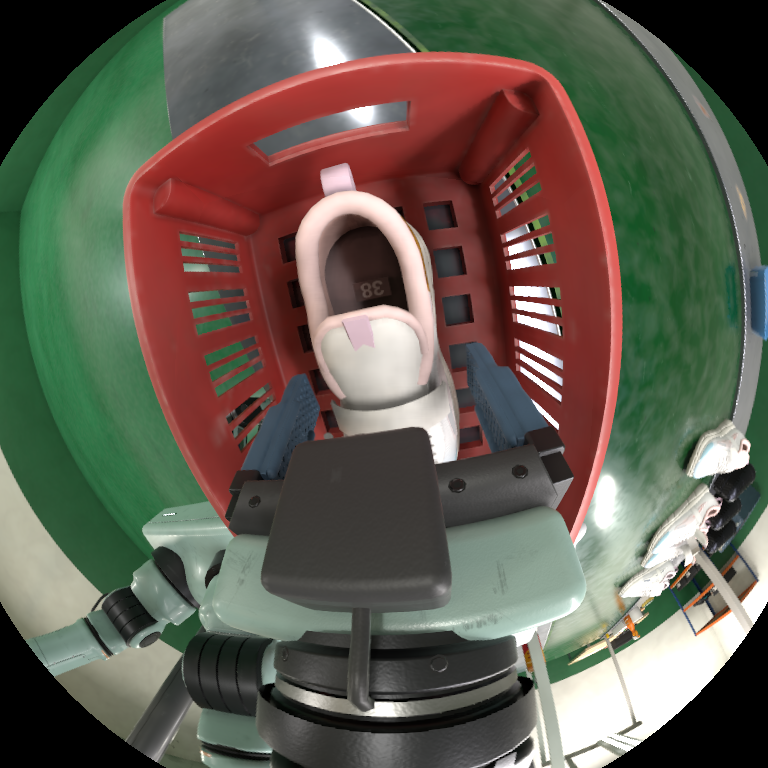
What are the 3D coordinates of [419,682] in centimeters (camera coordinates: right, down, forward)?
(0.6, 5.0, 2.4)

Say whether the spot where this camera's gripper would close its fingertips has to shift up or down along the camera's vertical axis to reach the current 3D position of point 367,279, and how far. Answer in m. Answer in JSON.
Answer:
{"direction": "up", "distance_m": 0.073}

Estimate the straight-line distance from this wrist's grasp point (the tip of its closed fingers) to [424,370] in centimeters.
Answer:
3.3

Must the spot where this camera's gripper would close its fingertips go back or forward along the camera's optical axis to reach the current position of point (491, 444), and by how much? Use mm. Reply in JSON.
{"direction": "back", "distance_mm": 46}

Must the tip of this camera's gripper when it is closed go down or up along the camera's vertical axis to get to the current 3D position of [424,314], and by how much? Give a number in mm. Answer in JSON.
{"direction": "up", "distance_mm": 31}

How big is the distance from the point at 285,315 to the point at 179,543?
0.429 m

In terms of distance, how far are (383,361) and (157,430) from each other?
1859mm

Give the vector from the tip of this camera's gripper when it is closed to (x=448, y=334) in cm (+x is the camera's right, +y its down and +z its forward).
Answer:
(5.4, -4.0, 6.8)

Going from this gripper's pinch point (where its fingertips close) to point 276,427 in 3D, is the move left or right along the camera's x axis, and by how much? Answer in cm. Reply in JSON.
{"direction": "left", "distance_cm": 5.3}

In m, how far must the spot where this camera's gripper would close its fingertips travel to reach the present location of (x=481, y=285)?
0.127

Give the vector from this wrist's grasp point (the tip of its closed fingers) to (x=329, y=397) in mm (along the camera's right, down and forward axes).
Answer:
(-55, 17, 94)

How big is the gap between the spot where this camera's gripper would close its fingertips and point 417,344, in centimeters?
4.3

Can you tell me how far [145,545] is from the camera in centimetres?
196.2

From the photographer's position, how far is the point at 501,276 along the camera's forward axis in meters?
0.198

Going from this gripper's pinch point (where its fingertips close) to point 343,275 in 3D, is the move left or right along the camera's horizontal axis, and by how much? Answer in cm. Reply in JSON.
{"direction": "left", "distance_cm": 3.2}

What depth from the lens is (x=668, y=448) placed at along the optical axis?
28.8 cm

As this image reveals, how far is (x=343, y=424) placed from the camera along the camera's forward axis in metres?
0.157

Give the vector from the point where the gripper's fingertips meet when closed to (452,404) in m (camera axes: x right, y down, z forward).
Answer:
(0.051, 0.020, 0.044)

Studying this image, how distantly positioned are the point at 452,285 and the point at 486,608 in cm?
22.1

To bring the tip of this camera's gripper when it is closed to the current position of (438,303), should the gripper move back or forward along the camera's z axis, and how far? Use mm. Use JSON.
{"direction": "forward", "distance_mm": 60}
